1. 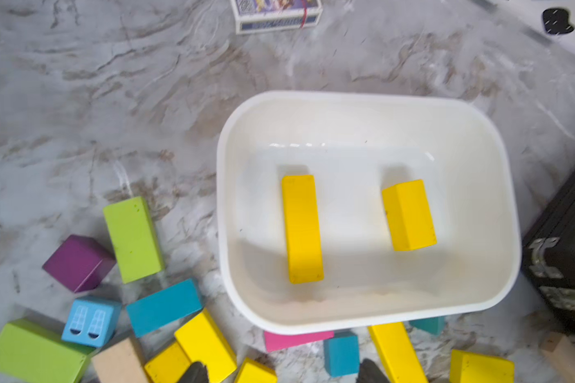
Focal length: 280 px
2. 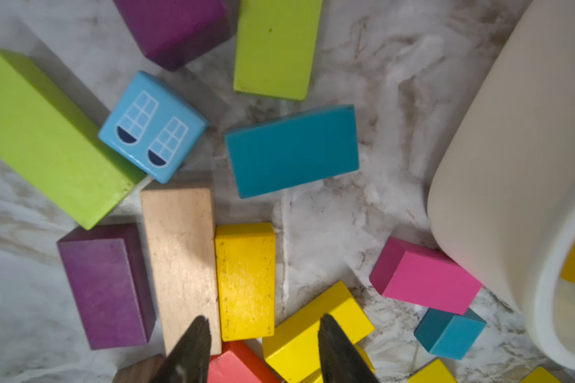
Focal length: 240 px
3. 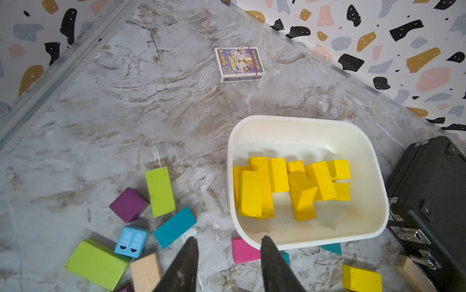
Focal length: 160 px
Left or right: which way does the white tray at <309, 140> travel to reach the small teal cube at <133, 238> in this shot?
left
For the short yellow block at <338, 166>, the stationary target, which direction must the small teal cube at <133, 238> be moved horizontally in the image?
right
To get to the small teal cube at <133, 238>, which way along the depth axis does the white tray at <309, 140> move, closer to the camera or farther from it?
closer
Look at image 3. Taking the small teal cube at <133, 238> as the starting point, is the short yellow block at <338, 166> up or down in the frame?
up
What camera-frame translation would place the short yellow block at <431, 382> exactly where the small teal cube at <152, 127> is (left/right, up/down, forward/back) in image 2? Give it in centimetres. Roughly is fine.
left by 16 cm / up by 15 cm / back by 8 cm
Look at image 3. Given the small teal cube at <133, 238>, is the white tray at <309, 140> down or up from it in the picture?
up
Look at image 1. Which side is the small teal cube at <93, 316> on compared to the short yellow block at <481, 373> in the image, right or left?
left
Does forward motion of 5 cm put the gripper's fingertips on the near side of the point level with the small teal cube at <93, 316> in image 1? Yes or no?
yes
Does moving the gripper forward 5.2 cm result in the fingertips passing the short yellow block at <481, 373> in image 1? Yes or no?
no
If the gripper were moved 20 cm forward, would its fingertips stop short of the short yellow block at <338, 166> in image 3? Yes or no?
no
